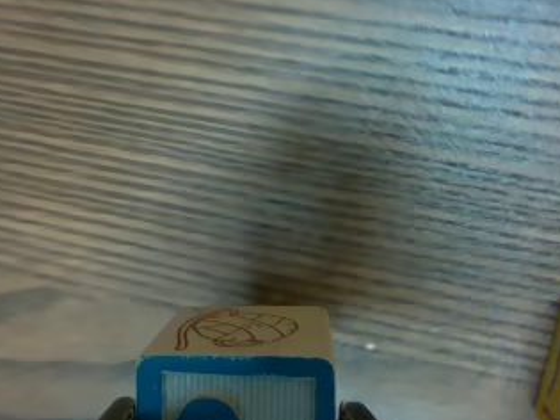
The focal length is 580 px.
<question>Given point (237, 31) and point (285, 397), return the one farther from the camera.
[A] point (237, 31) [B] point (285, 397)</question>
<answer>[A] point (237, 31)</answer>
<question>For this image, determine the depth of point (406, 15).
[A] 90 mm [B] 135 mm [C] 59 mm</question>
<answer>[B] 135 mm</answer>
<question>Point (388, 93) — depth?
[A] 214 mm [B] 526 mm [C] 335 mm [D] 137 mm</question>
<answer>[D] 137 mm</answer>
<question>I want to know how far point (297, 82) is from the camera.
[A] 84 mm [B] 30 mm [C] 139 mm [D] 51 mm</question>
<answer>[C] 139 mm</answer>
<question>Looking at this photo, what's the depth of point (264, 244)?
[A] 143 mm [B] 71 mm</question>
<answer>[A] 143 mm</answer>
<question>depth from camera for point (512, 200)
[A] 135 mm [B] 90 mm</question>
<answer>[A] 135 mm</answer>
